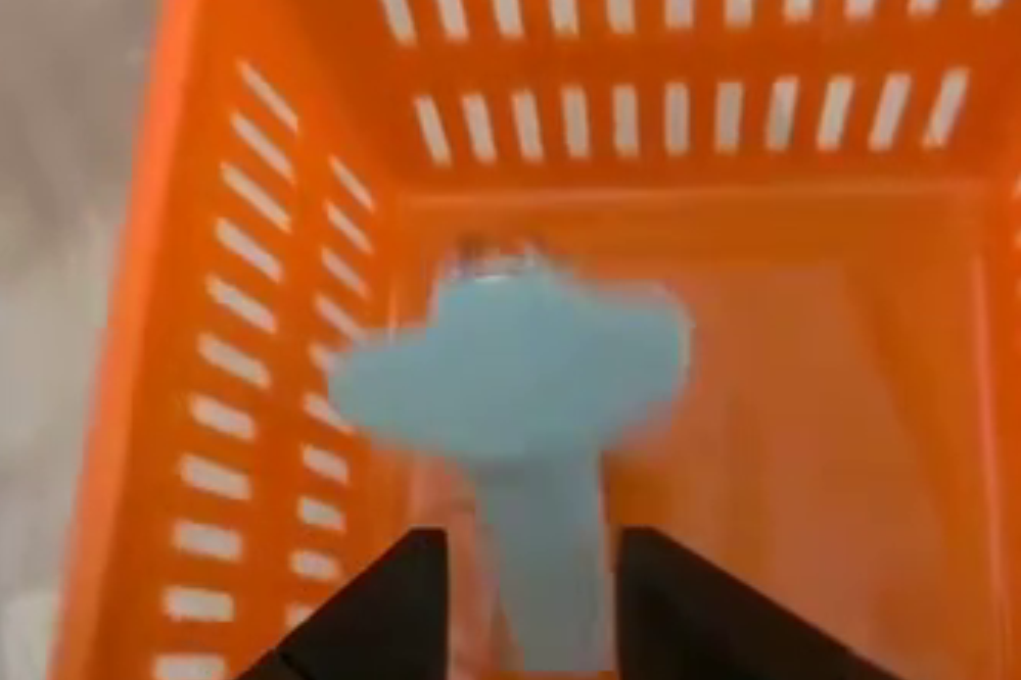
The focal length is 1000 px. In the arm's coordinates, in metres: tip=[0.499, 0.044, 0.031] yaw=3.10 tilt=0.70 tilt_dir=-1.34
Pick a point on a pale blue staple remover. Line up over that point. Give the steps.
Pale blue staple remover: at (525, 415)
Spot straight below the gripper: (531, 577)
Gap right in the image ~ 0.002 m
Gap up in the image ~ 0.013 m
Image right, in the arm's axes = (cos(yaw), sin(yaw)) = (cos(3.10), sin(3.10)) = (-0.999, 0.042)
Image up, in the arm's axes = (-sin(yaw), cos(yaw)) = (-0.042, -0.999)
Move = gap right * image right + gap up * image up = 0.002 * (-0.999, 0.042) + 0.013 * (-0.042, -0.999) = (-0.003, -0.013) m
New position = tip + move = (0.499, 0.044) + (-0.003, -0.013) = (0.496, 0.031) m
Length of the move = sqrt((-0.003)**2 + (-0.013)**2) = 0.013 m
Lined up already (within 0.02 m)? 0.013 < 0.02, so yes
